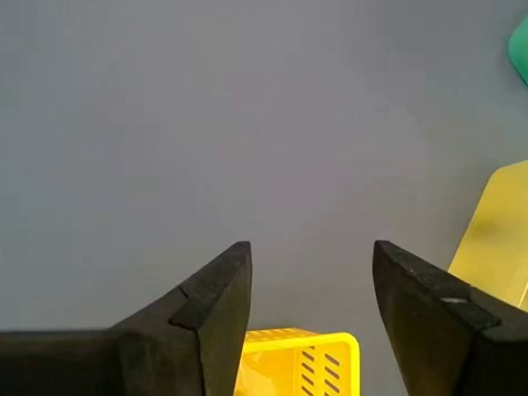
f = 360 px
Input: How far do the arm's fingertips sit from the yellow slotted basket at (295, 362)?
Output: 143 millimeters.
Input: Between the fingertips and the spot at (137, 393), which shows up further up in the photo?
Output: The fingertips.
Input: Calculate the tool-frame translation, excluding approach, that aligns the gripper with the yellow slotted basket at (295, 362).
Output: 3 millimeters to the left, then 120 millimeters down.
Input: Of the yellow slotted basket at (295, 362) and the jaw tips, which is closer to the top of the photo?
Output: The jaw tips.
